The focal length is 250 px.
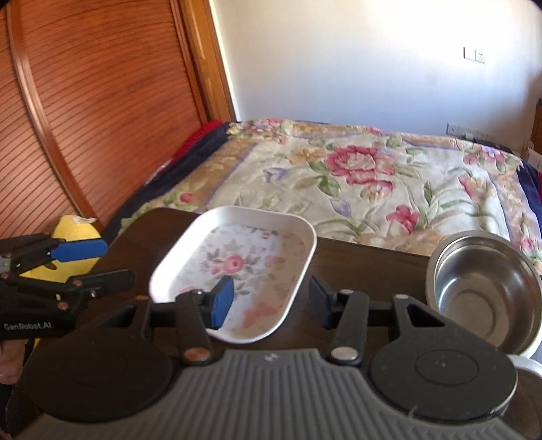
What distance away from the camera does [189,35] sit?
83.2 centimetres

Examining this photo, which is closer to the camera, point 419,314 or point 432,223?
point 419,314

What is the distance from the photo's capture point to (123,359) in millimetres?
48

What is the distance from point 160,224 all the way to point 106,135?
60.6cm

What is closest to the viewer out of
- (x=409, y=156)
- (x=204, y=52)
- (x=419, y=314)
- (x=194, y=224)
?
(x=419, y=314)

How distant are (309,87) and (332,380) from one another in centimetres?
198.9

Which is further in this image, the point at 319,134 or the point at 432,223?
the point at 319,134

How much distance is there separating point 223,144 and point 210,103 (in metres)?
0.23

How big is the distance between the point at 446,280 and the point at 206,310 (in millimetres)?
204

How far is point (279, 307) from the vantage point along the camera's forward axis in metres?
0.21

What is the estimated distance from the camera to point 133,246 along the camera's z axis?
315 mm

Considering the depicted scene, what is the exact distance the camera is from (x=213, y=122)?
112.4 cm

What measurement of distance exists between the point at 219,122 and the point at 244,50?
1.04 meters

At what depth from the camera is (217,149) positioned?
1.04 metres

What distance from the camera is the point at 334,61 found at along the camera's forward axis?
148.7 cm

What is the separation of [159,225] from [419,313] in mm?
342

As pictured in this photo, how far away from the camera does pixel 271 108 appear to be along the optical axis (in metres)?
1.97

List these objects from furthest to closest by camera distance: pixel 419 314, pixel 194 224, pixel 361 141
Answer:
pixel 361 141, pixel 194 224, pixel 419 314

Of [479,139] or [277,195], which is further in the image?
[479,139]

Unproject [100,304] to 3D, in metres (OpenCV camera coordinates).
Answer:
(-0.210, 0.101, 0.243)

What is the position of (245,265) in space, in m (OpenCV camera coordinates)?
(-0.028, 0.045, 0.256)

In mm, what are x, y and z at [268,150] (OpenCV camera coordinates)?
(-16, -293, 1005)

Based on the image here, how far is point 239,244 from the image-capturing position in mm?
279
